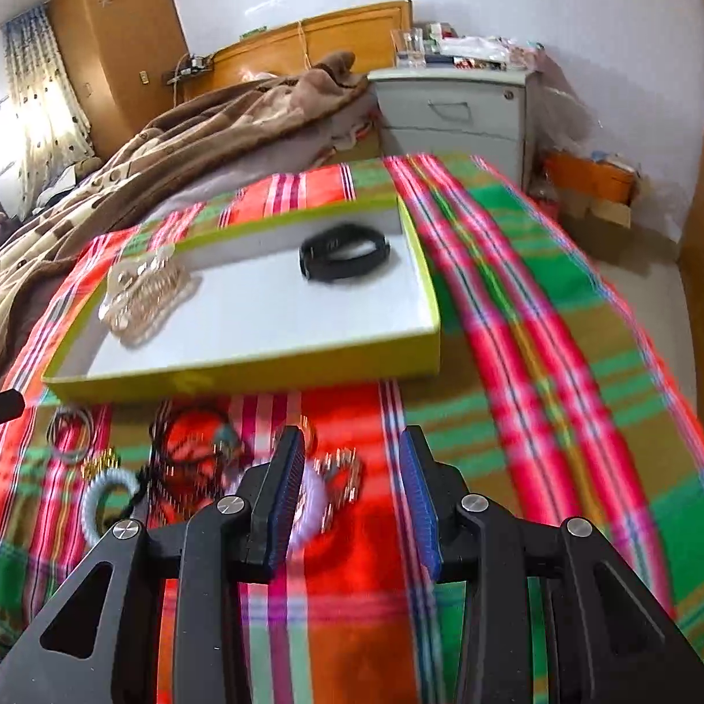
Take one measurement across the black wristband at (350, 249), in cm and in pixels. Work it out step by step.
Real size ~ 6.3 cm
Edges: (300, 258), (388, 244)
Apparent size = sqrt((388 - 300)**2 + (258 - 244)**2) = 89 px
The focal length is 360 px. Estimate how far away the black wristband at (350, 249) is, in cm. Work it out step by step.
Depth = focal length * real size / apparent size = 360 * 6.3 / 89 = 25.5 cm
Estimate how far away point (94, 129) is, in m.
1.57
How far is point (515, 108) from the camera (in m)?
0.60
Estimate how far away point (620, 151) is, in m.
0.75
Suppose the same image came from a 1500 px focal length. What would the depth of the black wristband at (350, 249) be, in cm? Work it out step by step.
Depth = focal length * real size / apparent size = 1500 * 6.3 / 89 = 106.2 cm
